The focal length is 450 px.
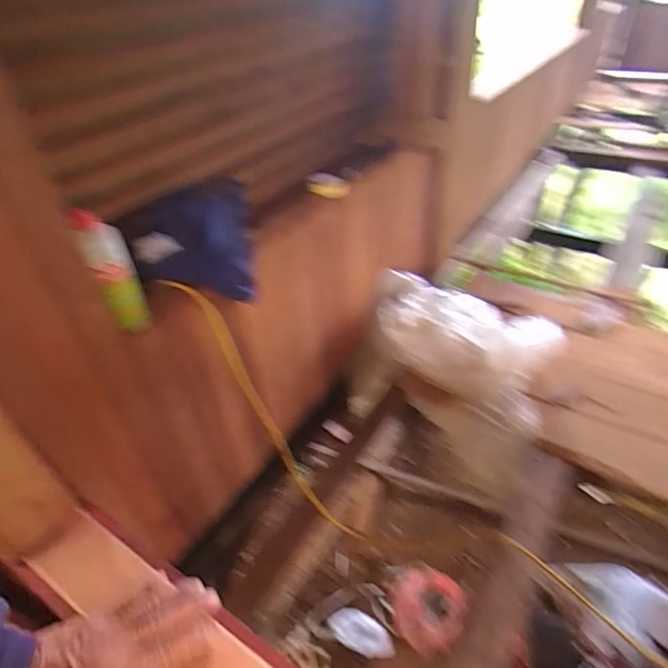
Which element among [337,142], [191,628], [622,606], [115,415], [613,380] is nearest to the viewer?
[191,628]

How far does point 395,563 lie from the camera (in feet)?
6.072

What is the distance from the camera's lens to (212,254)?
0.917m

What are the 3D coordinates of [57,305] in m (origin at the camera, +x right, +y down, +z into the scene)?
(-0.405, -0.042, 0.659)

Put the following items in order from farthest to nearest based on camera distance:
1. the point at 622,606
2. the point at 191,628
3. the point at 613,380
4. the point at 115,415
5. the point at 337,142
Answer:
the point at 622,606 > the point at 613,380 > the point at 337,142 > the point at 115,415 > the point at 191,628

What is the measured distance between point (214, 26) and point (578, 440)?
1.384 metres

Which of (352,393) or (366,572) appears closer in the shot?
(352,393)

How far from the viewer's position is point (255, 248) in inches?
40.57

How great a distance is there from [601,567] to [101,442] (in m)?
1.987

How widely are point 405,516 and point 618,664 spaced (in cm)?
86.9

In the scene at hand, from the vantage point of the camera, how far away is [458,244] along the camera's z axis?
248.1cm

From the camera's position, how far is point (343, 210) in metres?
1.236

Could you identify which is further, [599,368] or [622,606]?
[622,606]

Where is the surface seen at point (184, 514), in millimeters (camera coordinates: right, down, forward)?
(-343, 416, 1031)

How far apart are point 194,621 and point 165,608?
0.029m

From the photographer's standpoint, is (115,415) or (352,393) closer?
(115,415)

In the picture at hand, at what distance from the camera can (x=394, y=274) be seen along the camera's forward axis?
1582mm

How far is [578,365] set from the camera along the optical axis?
1459 mm

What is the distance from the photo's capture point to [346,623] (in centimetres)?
172.7

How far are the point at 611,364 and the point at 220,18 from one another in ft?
4.762

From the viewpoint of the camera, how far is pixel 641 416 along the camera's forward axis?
134.8cm

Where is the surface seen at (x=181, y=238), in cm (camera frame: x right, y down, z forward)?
(-30.4, -19.1, 89.8)

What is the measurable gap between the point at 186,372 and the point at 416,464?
61.73 inches
